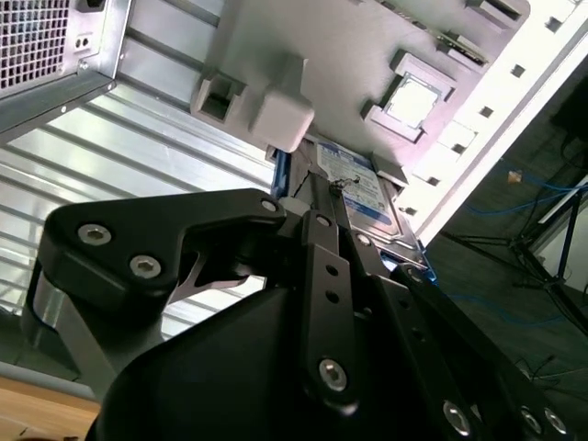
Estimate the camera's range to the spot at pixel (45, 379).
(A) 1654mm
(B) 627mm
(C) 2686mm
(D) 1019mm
(D) 1019mm
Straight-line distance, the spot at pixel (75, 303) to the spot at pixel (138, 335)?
14mm.
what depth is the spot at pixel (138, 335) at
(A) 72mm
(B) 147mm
(A) 72mm
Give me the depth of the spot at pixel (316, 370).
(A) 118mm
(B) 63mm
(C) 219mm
(B) 63mm
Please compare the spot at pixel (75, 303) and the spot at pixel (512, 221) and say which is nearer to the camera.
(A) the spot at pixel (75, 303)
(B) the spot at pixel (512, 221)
(A) the spot at pixel (75, 303)
